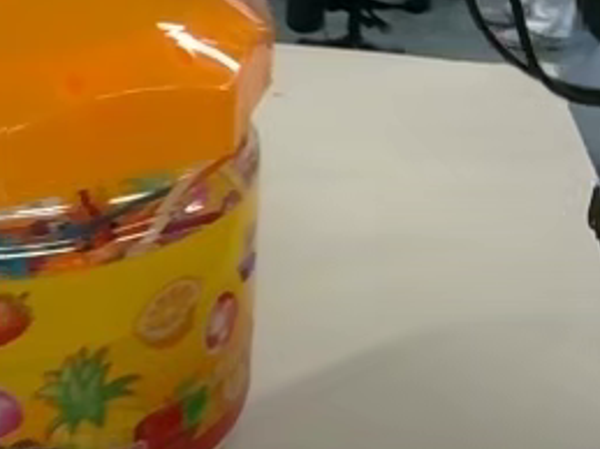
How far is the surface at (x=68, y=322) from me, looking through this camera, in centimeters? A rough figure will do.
The depth is 19 centimeters.
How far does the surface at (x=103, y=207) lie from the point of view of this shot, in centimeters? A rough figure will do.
19 centimeters or so.
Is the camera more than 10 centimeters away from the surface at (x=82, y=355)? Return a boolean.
True
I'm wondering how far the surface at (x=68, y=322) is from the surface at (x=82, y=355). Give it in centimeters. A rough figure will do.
About 1 centimeter apart.
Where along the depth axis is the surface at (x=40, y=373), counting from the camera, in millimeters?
I'd estimate 195 millimeters.
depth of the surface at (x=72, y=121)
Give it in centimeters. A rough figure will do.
It's 18 centimeters away.
